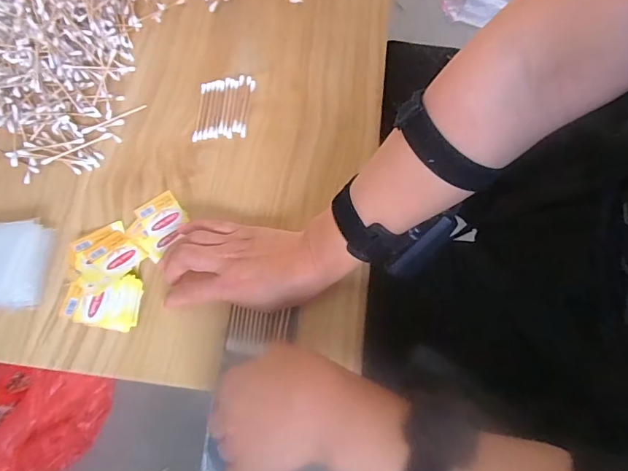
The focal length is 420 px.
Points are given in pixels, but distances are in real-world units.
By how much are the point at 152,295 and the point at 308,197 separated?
0.17 meters

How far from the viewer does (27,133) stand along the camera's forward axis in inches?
17.52

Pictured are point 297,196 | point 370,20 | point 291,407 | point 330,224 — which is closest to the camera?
point 291,407

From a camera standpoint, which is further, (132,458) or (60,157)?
(132,458)

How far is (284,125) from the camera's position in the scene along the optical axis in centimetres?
43.3

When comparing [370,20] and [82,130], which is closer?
[82,130]

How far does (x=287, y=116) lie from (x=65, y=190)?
23.7cm

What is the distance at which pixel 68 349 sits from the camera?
1.197 ft

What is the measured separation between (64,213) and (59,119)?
0.334 feet

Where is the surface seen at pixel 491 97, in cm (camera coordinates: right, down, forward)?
(9.7, -7.6, 22.7)

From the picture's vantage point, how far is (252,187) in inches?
16.41

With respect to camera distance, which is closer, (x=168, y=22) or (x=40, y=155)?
(x=40, y=155)

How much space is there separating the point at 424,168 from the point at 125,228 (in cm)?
29.1

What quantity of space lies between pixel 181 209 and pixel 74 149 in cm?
13.6

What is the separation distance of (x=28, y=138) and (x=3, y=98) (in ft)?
0.16

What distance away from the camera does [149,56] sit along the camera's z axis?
47.5 cm

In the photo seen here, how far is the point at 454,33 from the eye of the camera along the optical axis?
1.12 meters

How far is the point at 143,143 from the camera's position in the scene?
17.15 inches

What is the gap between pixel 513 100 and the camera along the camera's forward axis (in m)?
0.23

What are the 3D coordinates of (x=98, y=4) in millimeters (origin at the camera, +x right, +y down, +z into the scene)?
(-243, -260, 464)

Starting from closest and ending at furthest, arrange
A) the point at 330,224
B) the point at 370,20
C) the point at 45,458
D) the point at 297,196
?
the point at 330,224
the point at 297,196
the point at 370,20
the point at 45,458

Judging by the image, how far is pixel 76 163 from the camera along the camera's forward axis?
42.4cm

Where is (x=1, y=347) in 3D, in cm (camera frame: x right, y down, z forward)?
(-27.8, 10.0, 37.2)
